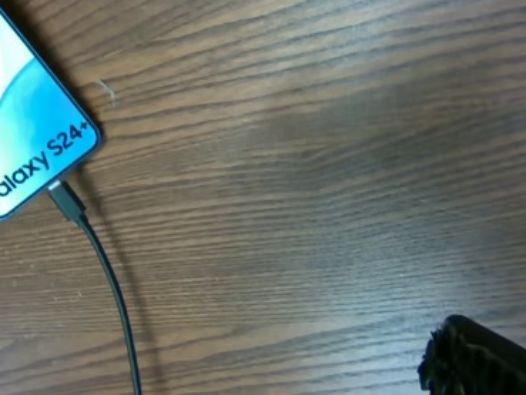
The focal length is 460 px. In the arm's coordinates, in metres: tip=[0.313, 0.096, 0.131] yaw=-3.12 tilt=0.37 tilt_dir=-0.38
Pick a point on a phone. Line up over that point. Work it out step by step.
Phone: pixel (0, 126)
Spot straight below the gripper: (314, 163)
Offset right in the image ~ -0.161 m
Offset up in the image ~ 0.011 m
Image right, in the arm's axes = (cos(yaw), sin(yaw)) = (cos(-3.12), sin(-3.12)) = (-1.000, -0.022)
Image up, in the arm's axes = (-sin(yaw), cos(yaw)) = (0.022, -1.000)
Move = offset right * image right + offset up * image up = -0.161 * (-1.000, -0.022) + 0.011 * (0.022, -1.000) = (0.161, -0.007) m
Goal = tip + move = (0.313, 0.096) + (0.161, -0.007) = (0.474, 0.089) m
Distance to move = sqrt(0.161**2 + (-0.007)**2) = 0.161 m
Lined up before the move (within 0.02 m)? 0.161 >= 0.02, so no
